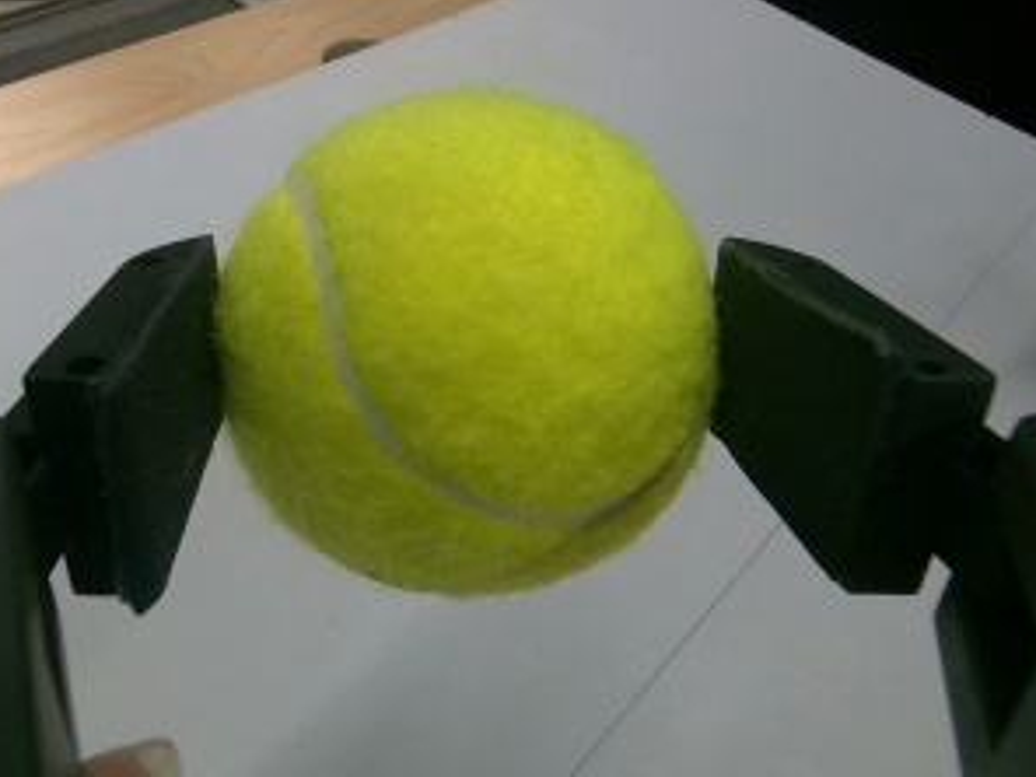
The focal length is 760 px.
Input: Edge to edge, how wide is the ball? Reply in plain English.
Output: The ball is approximately 0.067 m in width.
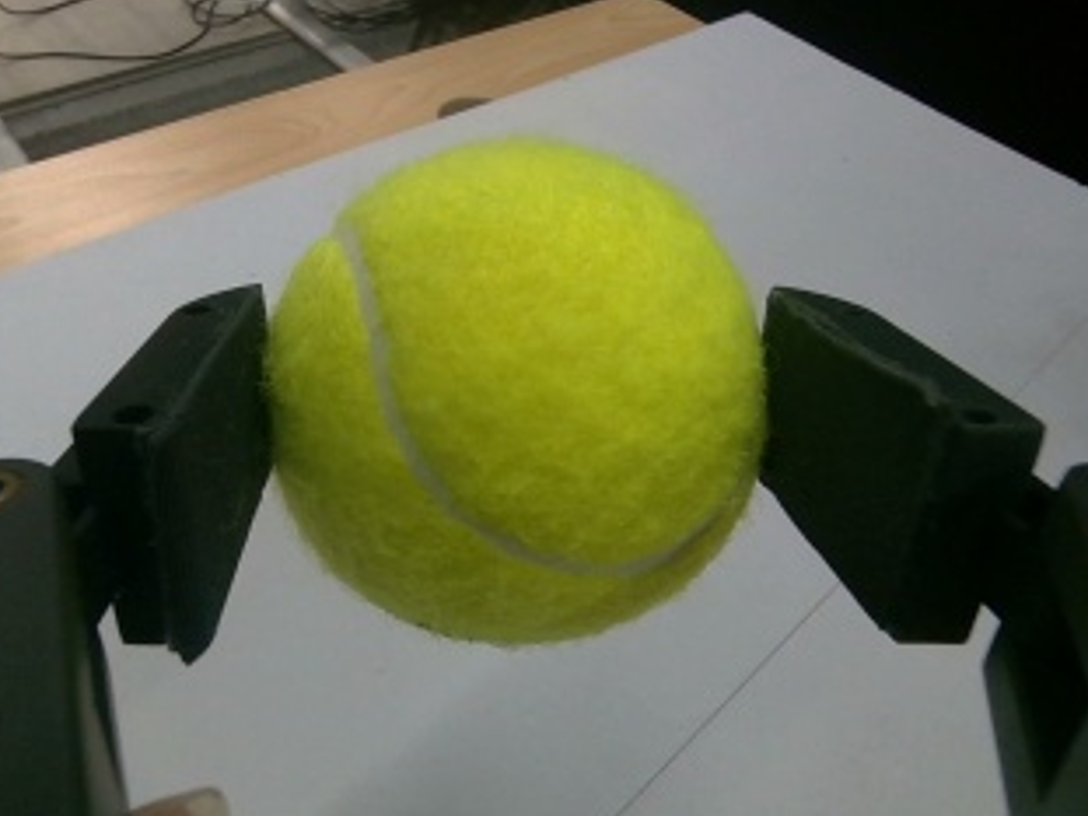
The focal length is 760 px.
Input: Edge to edge, how wide is the held ball? Reply in plain English.
Output: The held ball is approximately 0.067 m in width.
